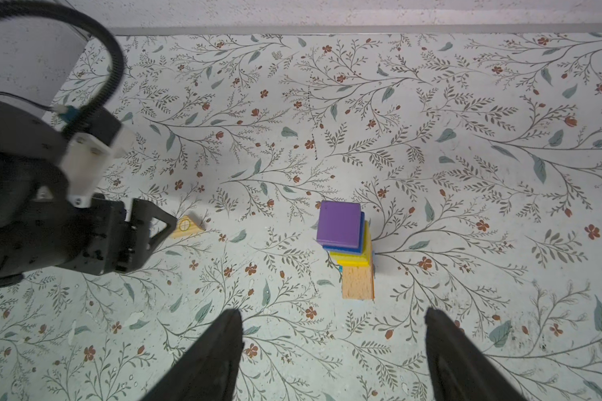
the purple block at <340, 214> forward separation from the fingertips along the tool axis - 10.1 centimeters
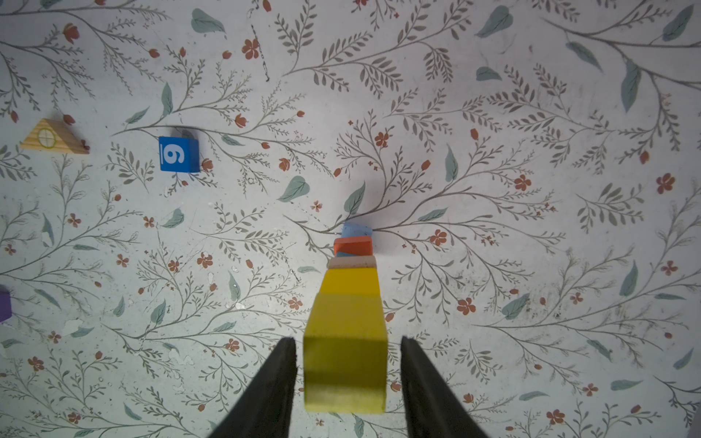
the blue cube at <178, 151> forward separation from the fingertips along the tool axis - 16.8 centimeters
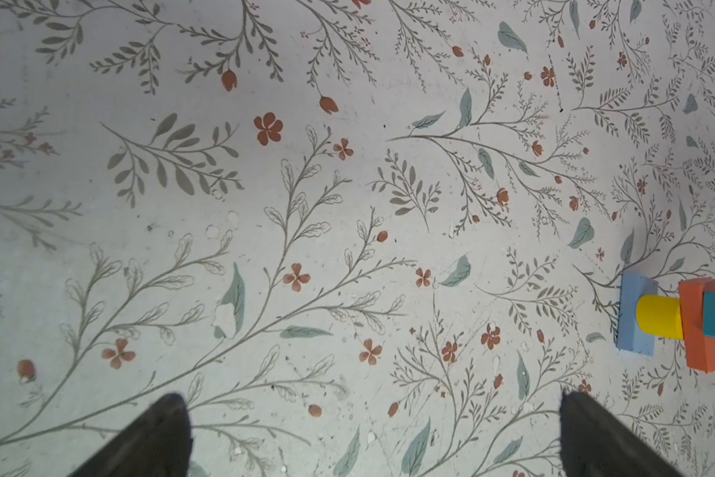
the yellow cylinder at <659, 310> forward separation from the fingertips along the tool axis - 17.6 centimeters
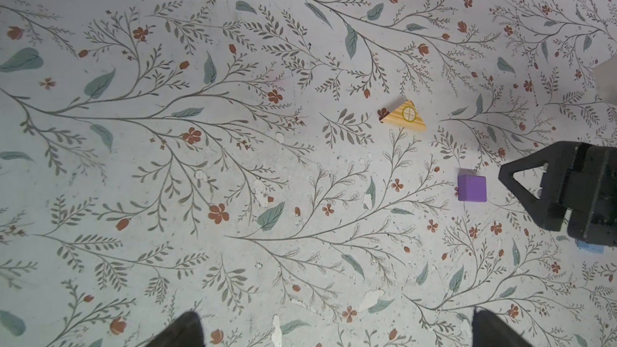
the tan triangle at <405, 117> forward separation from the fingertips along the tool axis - 26.2 centimeters
